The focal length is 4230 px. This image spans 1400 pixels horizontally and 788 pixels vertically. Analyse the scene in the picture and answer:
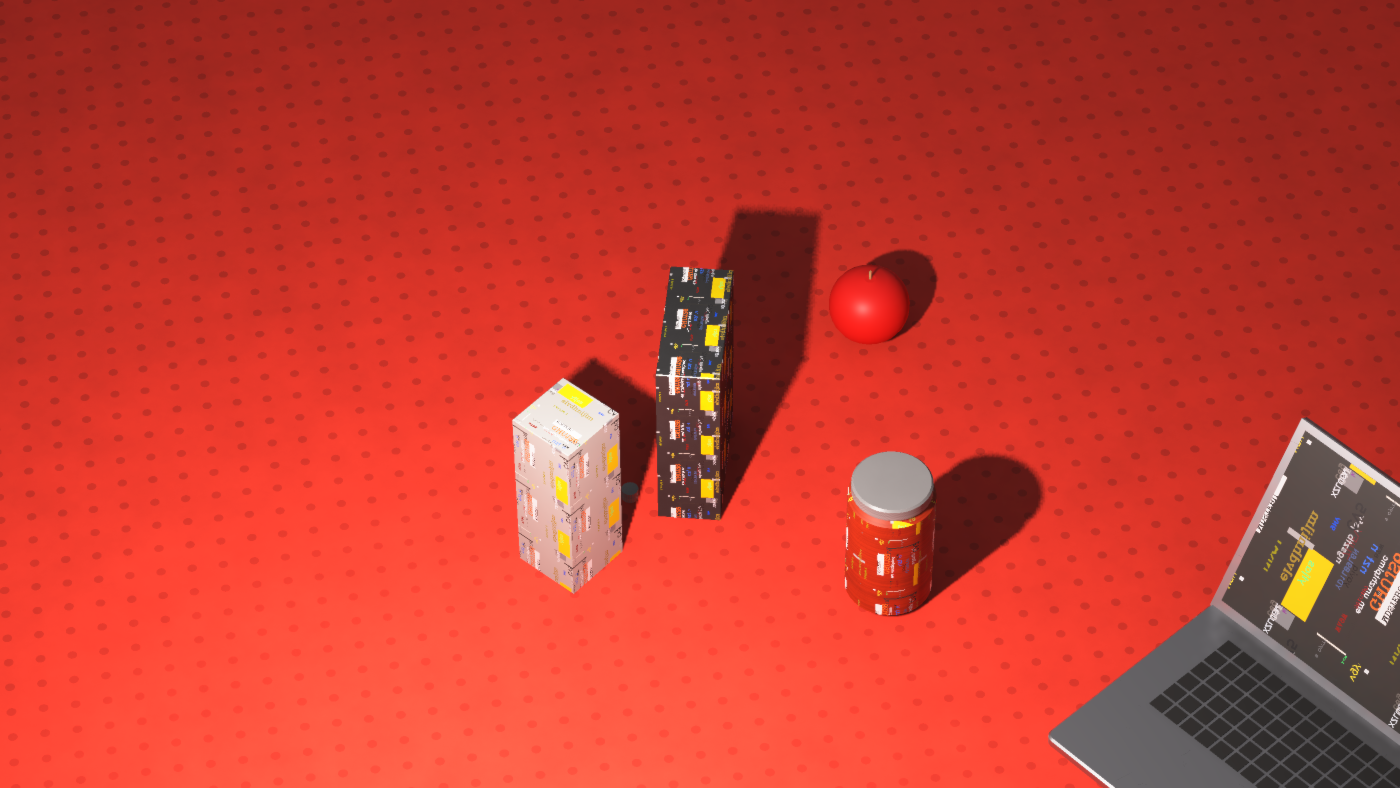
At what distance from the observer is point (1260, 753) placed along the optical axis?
394.0cm

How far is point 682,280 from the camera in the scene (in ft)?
13.414

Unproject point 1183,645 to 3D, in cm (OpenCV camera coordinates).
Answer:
(46.0, 23.9, 402.8)

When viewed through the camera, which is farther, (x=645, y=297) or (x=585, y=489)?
(x=645, y=297)

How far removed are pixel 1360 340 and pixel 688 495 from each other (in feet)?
2.380

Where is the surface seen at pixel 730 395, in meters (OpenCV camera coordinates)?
(0.030, 0.001, 4.185)

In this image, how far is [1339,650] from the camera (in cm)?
397.5

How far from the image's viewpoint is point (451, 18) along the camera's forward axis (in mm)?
4646

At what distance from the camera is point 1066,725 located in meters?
3.963

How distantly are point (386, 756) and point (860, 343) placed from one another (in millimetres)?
688

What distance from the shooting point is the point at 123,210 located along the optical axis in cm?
444.6

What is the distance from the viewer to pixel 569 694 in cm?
400.6

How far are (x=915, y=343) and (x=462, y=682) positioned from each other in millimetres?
626

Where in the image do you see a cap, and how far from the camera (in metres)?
(630, 492), 4.161 metres

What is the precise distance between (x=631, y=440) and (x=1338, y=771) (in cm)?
78.7

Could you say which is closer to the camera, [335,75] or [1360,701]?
[1360,701]

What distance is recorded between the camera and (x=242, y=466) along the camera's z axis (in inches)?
165.45
